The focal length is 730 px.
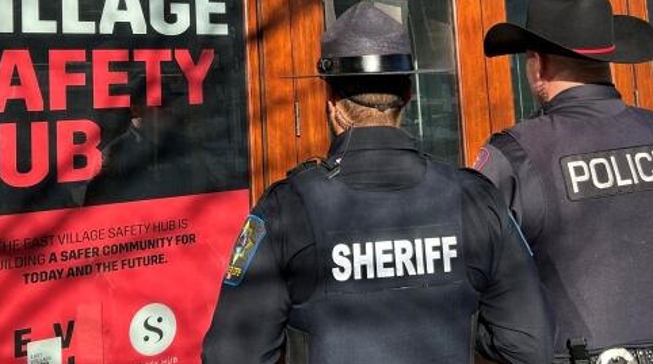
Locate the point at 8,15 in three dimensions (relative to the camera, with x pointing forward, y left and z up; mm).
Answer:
(2518, 1113, 583)

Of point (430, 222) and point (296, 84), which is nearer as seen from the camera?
point (430, 222)

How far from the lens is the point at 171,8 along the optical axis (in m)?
2.83

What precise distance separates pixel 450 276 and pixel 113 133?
1.51 m

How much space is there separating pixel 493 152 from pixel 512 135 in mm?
74

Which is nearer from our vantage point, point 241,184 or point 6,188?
point 6,188

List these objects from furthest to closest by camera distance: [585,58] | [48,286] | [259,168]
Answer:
[259,168] > [48,286] > [585,58]

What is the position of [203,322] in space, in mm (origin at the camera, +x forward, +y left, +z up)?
(2870, 476, -545)

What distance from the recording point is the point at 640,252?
2.05 m

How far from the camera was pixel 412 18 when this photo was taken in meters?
3.48

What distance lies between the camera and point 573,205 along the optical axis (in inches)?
79.4

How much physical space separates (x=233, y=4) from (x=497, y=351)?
1.79m

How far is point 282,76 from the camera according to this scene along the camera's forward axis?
3030 millimetres

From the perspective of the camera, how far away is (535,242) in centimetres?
207

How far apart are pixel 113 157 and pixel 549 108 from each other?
5.05 feet

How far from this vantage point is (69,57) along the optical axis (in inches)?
103

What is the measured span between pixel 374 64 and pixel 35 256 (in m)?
1.47

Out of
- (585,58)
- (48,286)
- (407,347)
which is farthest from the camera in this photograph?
(48,286)

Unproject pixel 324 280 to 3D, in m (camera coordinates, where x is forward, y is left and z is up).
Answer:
(1.65, 0.00, -0.22)

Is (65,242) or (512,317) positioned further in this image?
(65,242)

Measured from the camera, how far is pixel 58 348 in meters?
2.58

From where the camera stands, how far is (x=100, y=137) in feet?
8.76

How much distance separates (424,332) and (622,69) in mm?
2931
